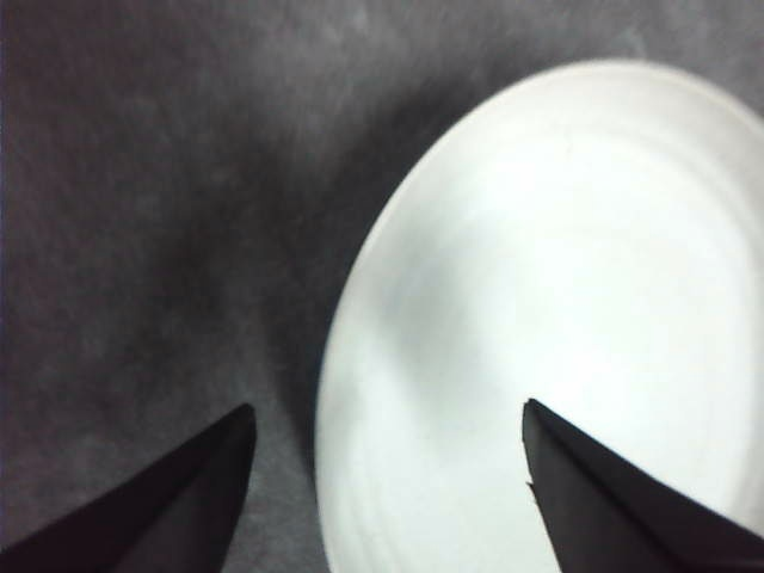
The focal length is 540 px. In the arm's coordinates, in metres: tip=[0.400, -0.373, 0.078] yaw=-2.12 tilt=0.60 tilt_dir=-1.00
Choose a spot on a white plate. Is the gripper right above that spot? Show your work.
White plate: pixel (564, 257)
Where the gripper would land: (361, 411)
Offset right in the picture ~ 0.076 m
Offset up in the picture ~ 0.051 m
Picture right, in the arm's axes = (cos(yaw), sin(yaw)) = (cos(-2.12), sin(-2.12)) = (-0.522, -0.853)
Picture up, in the arm's axes = (-sin(yaw), cos(yaw)) = (0.853, -0.522)
Move = offset right * picture right + offset up * picture up = 0.076 * (-0.522, -0.853) + 0.051 * (0.853, -0.522) = (0.004, -0.091) m
Target = tip + move = (0.400, -0.373) + (0.004, -0.091) = (0.404, -0.464) m
Distance to move = sqrt(0.004**2 + (-0.091)**2) = 0.091 m
Lined up (within 0.02 m)? 0.091 >= 0.02, so no
